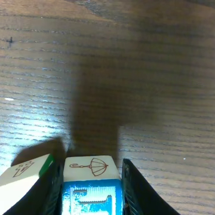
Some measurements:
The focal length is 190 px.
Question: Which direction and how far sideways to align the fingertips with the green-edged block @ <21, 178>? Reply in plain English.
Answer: 3.6 cm to the left, approximately.

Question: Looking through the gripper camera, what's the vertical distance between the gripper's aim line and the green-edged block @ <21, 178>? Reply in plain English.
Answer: Shift 0.8 cm down to line up.

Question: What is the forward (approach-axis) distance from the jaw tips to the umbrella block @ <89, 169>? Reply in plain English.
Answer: 0.6 cm or so.

